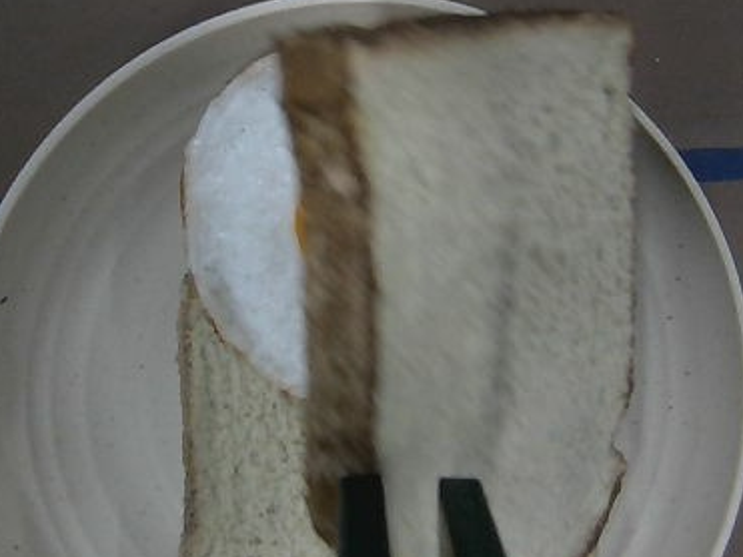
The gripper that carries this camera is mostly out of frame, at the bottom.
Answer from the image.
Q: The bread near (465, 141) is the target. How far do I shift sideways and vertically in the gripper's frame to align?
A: It's 1.1 cm right and 6.7 cm up in the gripper's frame.
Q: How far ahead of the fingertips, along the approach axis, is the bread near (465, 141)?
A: Estimated 1.7 cm.
